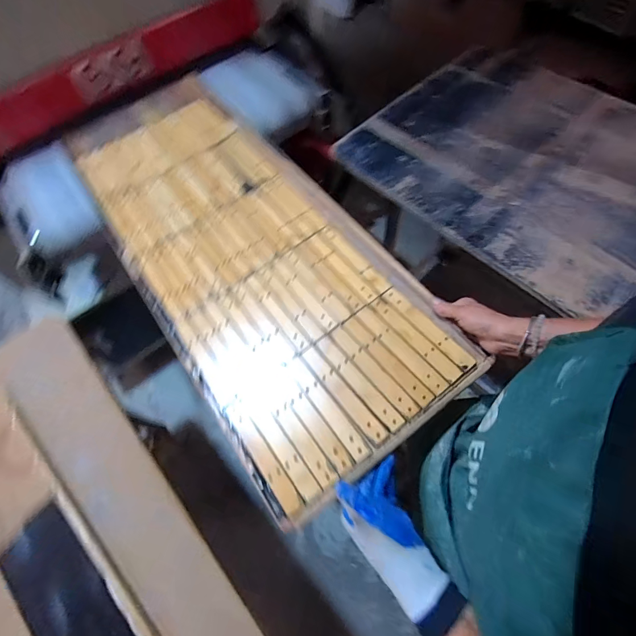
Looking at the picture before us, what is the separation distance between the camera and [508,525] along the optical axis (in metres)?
0.249

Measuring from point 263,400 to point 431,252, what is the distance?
4.369ft

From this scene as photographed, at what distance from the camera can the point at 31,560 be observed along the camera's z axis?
1.893 ft

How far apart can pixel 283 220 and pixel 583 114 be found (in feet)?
2.633

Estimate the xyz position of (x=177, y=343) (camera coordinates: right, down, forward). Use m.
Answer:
(-0.246, 0.045, 0.597)

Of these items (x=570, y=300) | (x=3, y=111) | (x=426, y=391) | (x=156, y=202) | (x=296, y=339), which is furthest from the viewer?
(x=3, y=111)

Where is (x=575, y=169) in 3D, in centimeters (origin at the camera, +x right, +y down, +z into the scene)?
(58.7, -33.7, 77.5)

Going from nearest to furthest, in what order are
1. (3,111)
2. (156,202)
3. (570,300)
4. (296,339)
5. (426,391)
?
(426,391) < (296,339) < (570,300) < (156,202) < (3,111)

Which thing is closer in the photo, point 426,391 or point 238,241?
point 426,391

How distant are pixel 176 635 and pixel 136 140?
1.008m

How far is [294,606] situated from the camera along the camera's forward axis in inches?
47.72

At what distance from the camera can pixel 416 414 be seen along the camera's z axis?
20.01 inches

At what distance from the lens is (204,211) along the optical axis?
0.735 meters

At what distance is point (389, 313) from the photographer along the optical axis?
583mm

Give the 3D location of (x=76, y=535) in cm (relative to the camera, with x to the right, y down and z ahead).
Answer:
(-42.6, 38.3, 60.1)

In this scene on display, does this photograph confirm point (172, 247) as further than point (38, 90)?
No

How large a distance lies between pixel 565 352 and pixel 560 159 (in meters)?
0.738

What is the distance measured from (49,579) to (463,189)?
1081 mm

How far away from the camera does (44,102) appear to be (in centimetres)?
87.8

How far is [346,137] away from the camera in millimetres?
899

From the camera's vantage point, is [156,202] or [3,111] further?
[3,111]

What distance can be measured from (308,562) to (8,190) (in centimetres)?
148.1

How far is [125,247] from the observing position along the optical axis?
0.709 m
